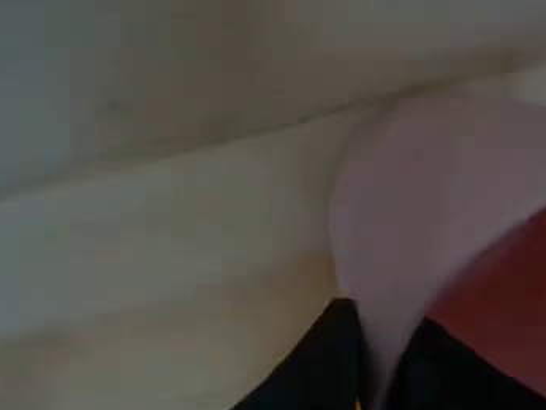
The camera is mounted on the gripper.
What is the direct line distance between the spot at pixel (361, 155) and the spot at pixel (157, 121)? (in millimeters) No need to be exact.
~64 mm
Let me know whether the spot at pixel (160, 228) is farther from the camera than 100 mm. Reply YES or NO.
YES
In this image, is the spot at pixel (157, 121) over 120 mm away from the camera? Reply YES or NO.
YES
How much distance lies between the spot at pixel (242, 146) and the spot at pixel (149, 244), point to point? (in millimeters) No need to be exact.
~47 mm
How far back from the lens is the spot at pixel (149, 244)? (in millimeters) No need to be exact.
~179 mm
